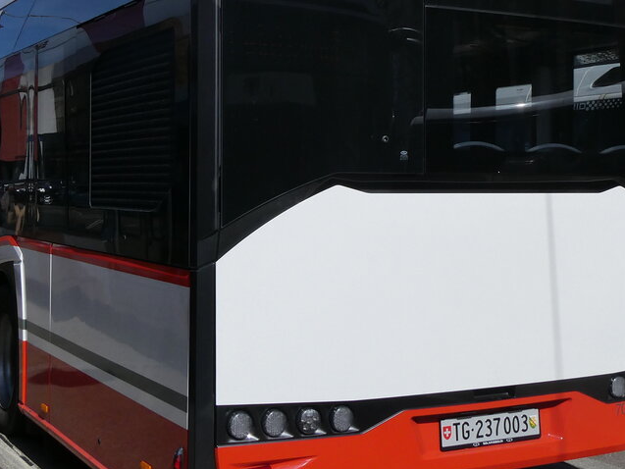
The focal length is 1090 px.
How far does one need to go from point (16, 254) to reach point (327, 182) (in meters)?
3.07

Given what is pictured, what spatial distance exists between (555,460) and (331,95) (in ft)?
6.36

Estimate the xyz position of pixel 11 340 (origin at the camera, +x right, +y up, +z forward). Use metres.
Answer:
(-1.90, -0.67, 6.95)

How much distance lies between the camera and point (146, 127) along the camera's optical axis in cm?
461

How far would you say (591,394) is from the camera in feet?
16.4

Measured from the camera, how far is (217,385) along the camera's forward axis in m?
4.16

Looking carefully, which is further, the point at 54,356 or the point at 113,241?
the point at 54,356

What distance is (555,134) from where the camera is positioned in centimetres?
493

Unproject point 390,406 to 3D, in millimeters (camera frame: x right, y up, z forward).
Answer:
(312, -690, 4465)

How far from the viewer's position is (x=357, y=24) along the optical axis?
14.4ft

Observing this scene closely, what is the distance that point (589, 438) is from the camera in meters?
4.98

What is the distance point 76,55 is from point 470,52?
2131 mm

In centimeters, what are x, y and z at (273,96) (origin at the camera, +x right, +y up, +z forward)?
(-15, 54, 425)

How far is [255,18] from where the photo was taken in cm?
421

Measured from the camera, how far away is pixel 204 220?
4131 millimetres

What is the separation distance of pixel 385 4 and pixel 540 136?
3.22 ft

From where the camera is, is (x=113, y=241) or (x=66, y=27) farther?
(x=66, y=27)

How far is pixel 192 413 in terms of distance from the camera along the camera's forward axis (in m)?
4.17

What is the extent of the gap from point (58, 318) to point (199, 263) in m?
1.95

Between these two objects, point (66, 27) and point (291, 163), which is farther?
point (66, 27)

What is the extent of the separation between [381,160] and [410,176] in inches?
6.0
